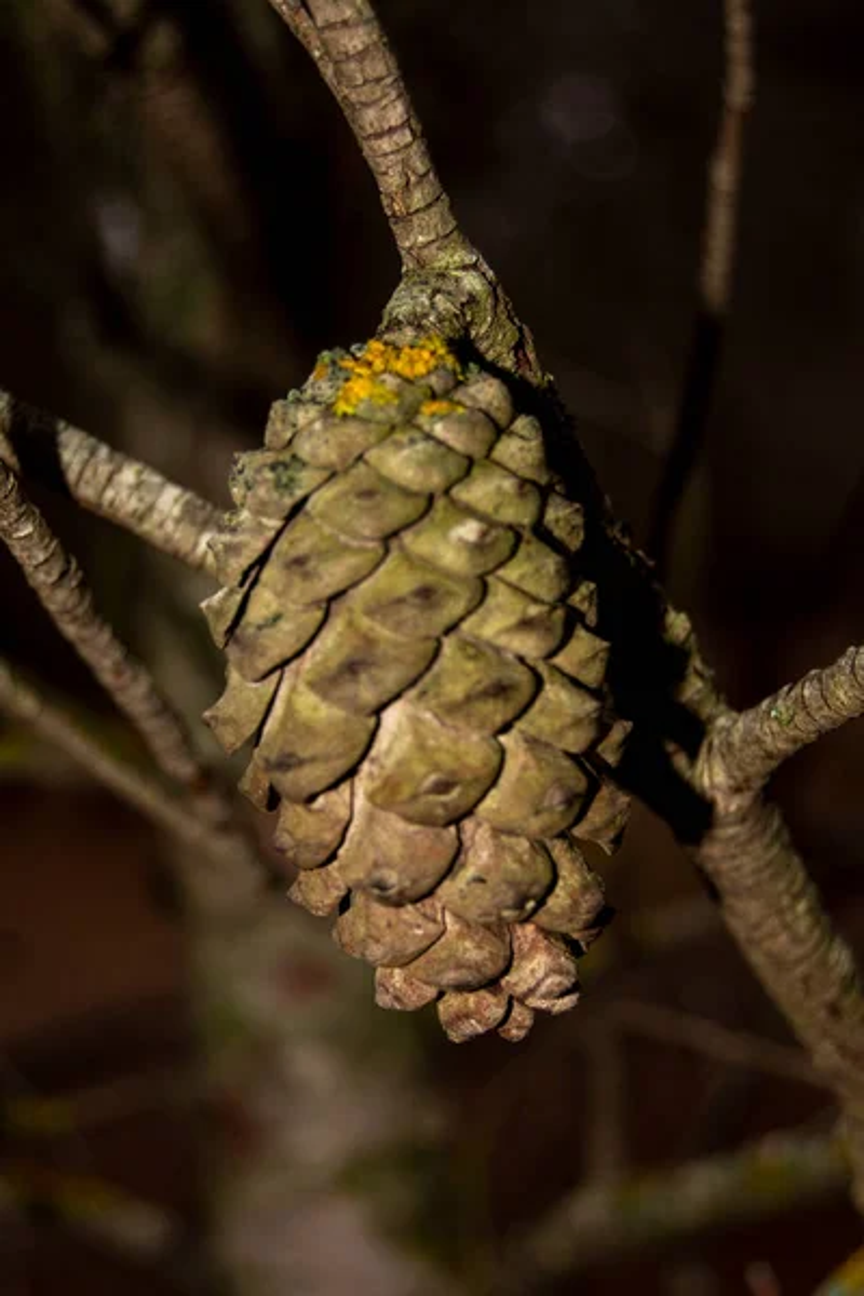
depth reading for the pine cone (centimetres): 27.1
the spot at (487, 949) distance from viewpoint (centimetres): 28.2
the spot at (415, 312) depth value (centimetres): 29.4
